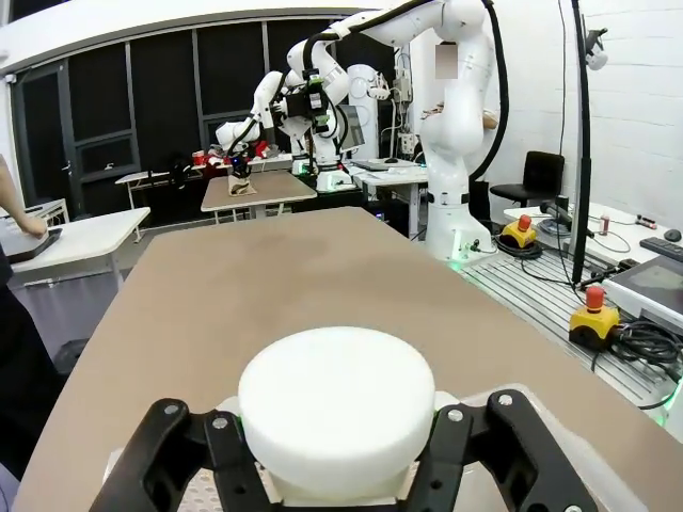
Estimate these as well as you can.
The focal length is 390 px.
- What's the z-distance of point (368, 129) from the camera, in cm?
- 357.4 centimeters
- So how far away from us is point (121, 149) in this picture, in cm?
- 413.2 centimeters
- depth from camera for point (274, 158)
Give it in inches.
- 167.6 inches
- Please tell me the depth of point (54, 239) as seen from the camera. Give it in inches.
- 41.8 inches
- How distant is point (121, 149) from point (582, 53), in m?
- 4.893 meters
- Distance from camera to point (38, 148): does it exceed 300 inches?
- No
